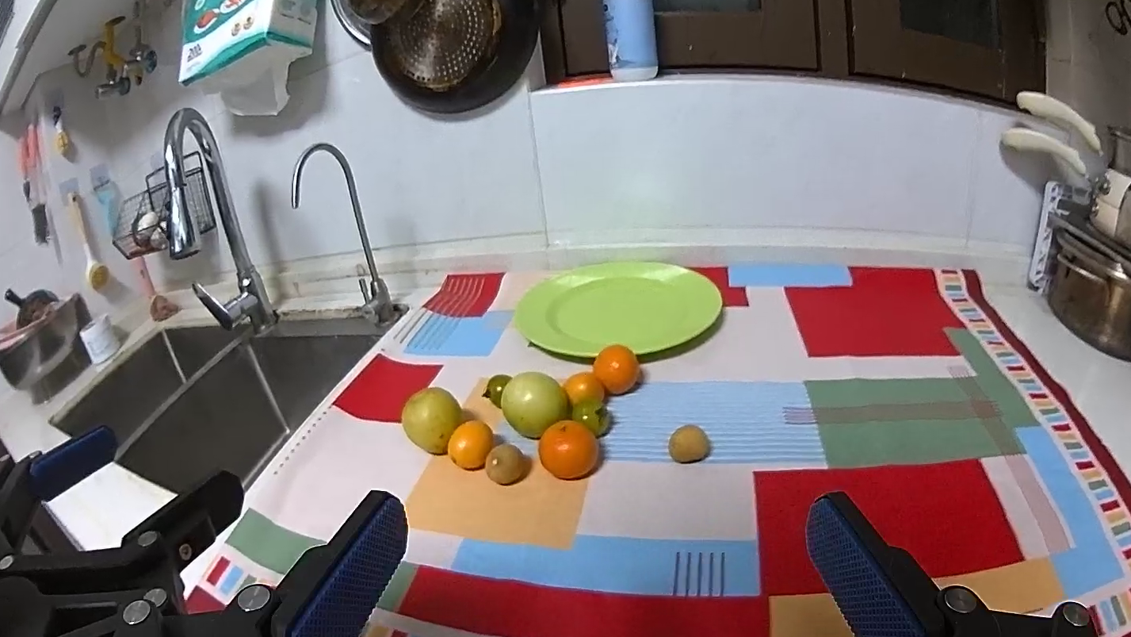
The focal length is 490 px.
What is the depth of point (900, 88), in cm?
48.4
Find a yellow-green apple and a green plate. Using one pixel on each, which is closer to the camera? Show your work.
Yellow-green apple: pixel (431, 420), depth ~ 34.5 cm
Green plate: pixel (617, 307), depth ~ 54.4 cm
Depths: 34.5 < 54.4
Closer: yellow-green apple
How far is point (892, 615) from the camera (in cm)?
6.6
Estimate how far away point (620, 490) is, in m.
0.320
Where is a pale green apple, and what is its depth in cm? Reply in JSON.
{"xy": [534, 404], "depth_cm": 35.4}
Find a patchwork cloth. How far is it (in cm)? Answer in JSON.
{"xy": [901, 517], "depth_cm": 26.4}
